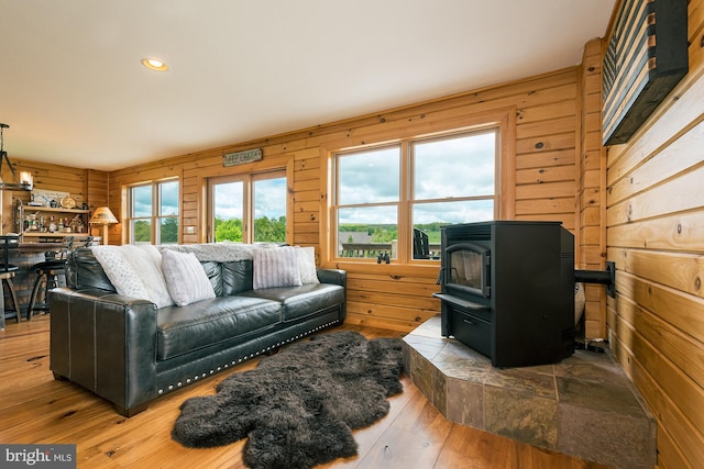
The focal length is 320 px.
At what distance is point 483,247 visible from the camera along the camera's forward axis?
73.3 inches

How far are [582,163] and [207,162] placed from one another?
4892mm

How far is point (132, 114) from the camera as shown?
3650mm

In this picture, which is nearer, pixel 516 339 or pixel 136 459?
pixel 136 459

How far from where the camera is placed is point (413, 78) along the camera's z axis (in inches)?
110

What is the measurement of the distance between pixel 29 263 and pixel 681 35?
575cm

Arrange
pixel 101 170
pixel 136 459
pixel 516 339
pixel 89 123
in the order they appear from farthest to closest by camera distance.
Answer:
pixel 101 170 > pixel 89 123 > pixel 516 339 > pixel 136 459

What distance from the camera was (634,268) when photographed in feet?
5.49

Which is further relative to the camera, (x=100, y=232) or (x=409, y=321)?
(x=100, y=232)

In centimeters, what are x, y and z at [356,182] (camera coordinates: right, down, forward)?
(6, -62, 383)

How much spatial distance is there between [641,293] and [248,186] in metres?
4.43

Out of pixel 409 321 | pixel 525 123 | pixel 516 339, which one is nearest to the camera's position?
pixel 516 339

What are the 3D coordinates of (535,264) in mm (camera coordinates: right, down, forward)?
(1025, 166, 1772)

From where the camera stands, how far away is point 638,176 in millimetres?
1608

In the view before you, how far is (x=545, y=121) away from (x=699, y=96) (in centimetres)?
179

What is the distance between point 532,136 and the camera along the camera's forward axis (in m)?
2.74

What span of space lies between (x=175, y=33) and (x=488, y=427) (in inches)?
121

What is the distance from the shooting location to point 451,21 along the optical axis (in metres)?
2.06

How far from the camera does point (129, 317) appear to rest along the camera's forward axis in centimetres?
166

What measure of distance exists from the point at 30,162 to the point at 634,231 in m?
8.42

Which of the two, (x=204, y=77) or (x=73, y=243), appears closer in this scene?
(x=204, y=77)

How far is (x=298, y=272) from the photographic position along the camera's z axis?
10.7 ft

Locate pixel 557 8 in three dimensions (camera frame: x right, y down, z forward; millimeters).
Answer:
(1256, -1388, 1939)
